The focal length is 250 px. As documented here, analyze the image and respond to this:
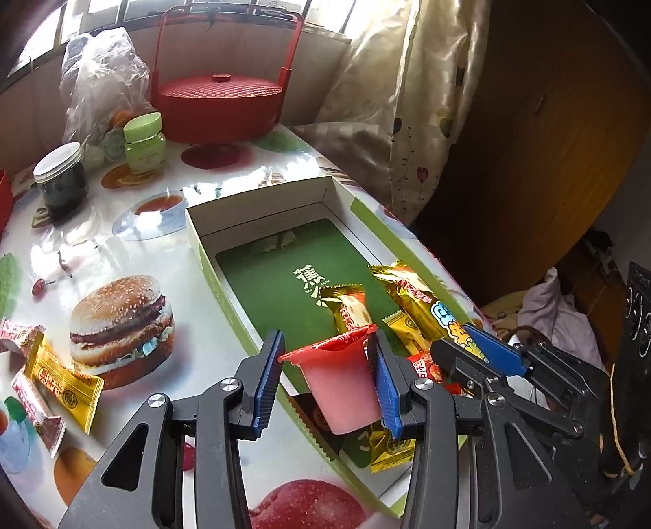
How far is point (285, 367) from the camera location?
152mm

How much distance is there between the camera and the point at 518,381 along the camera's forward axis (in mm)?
178

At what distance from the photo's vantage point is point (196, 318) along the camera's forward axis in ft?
0.506

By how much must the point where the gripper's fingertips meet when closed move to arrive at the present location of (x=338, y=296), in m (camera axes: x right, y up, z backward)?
(0.011, 0.018, -0.045)

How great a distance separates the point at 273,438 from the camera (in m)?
0.124

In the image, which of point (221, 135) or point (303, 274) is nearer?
point (303, 274)

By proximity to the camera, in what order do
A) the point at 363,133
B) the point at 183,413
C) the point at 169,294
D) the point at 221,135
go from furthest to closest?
1. the point at 363,133
2. the point at 221,135
3. the point at 169,294
4. the point at 183,413

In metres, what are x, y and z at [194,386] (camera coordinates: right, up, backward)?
(-0.079, -0.070, -0.127)

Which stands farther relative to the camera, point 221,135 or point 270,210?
point 221,135

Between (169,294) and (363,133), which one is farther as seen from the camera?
(363,133)

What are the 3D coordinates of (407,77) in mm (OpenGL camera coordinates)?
(196, 456, -426)

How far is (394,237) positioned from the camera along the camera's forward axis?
0.211 m

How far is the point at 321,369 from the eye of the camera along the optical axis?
0.095 meters

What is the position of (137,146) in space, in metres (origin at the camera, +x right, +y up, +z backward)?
(-0.213, 0.145, -0.199)

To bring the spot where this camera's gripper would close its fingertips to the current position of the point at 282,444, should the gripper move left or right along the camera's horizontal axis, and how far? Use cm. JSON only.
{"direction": "left", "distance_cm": 2.4}

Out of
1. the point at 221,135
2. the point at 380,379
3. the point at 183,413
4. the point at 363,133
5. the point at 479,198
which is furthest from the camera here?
the point at 479,198

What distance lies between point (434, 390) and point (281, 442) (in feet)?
0.333

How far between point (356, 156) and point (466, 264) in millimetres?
613

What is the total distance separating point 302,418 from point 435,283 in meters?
0.148

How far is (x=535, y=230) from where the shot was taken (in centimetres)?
60.3

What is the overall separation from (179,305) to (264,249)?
3.30 inches

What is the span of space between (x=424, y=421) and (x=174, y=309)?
0.538 ft

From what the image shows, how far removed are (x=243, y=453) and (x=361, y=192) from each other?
0.991ft

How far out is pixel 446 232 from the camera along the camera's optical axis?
0.864 meters

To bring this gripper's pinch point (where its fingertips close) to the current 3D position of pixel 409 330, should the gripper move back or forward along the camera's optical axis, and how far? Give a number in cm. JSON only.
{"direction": "forward", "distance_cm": 4.5}

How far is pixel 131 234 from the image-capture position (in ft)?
0.573

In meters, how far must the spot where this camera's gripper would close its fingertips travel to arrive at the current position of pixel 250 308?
0.065
